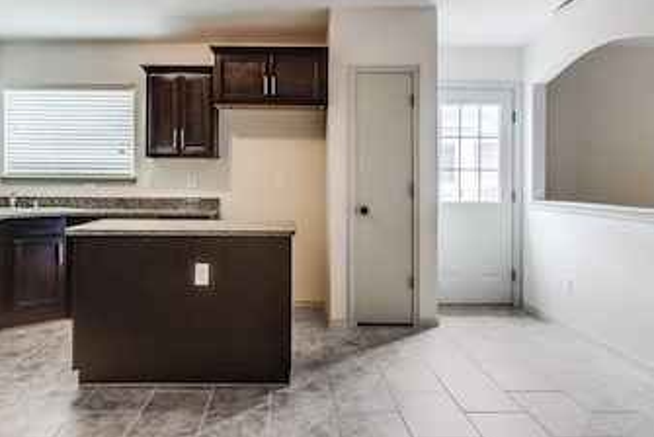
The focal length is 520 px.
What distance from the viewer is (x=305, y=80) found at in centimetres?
469

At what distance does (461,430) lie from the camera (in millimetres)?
2852

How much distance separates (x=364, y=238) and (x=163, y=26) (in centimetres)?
285

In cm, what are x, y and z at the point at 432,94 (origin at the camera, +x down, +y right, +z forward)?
(-113, 93, 468)

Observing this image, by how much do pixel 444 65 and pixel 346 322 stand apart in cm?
286

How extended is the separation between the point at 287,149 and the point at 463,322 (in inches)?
94.0

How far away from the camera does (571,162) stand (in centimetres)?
550

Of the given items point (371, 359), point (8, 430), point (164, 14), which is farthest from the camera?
point (164, 14)

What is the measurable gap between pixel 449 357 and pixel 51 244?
140 inches

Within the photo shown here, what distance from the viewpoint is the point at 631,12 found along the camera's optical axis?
3.73 meters

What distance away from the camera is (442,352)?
4.13 metres

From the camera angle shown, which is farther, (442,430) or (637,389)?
(637,389)

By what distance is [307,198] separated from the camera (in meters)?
5.42

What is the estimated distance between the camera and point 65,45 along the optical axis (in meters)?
5.24

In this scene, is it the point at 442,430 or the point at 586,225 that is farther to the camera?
the point at 586,225

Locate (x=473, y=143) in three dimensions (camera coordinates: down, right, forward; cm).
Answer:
(-81, 151, 555)

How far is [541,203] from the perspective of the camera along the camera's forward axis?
202 inches

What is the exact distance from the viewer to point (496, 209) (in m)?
5.59

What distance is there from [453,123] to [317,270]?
209 cm

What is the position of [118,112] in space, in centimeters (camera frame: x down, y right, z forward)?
(-114, -221, 531)

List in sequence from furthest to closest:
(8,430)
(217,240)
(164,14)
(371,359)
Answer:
(164,14), (371,359), (217,240), (8,430)

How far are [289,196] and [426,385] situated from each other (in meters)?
2.56

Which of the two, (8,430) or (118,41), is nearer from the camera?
(8,430)
